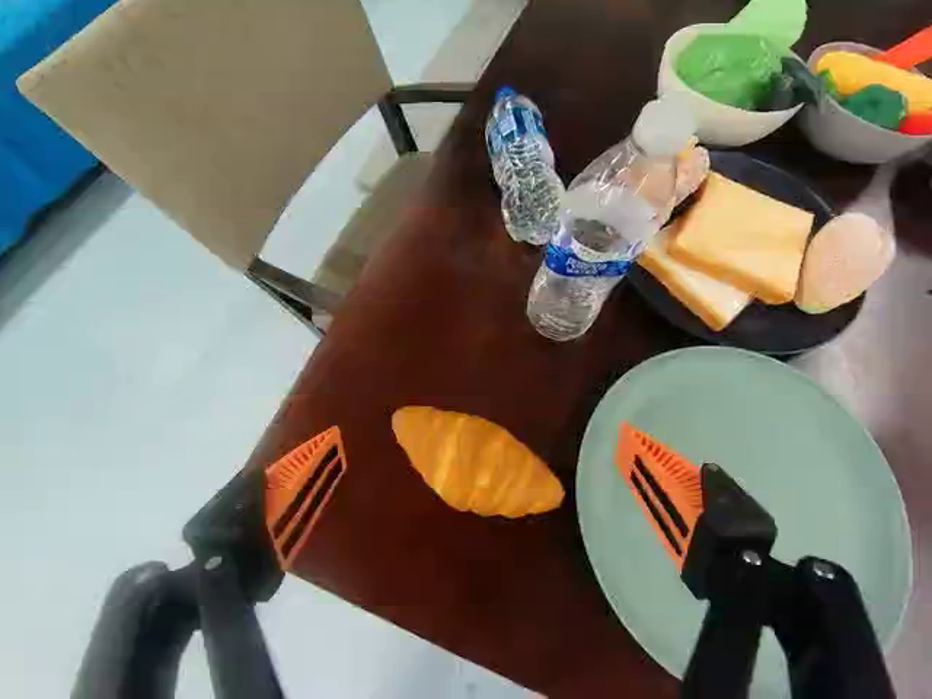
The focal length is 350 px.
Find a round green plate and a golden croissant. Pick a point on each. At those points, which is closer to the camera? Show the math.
Round green plate: pixel (816, 437), depth ≈ 29.1 cm
Golden croissant: pixel (479, 463), depth ≈ 25.0 cm
Comparison: 25.0 < 29.1
Answer: golden croissant
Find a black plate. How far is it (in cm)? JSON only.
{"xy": [779, 331], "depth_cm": 32.6}
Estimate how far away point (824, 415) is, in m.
0.292
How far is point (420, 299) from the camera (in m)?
0.353
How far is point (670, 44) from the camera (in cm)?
39.9
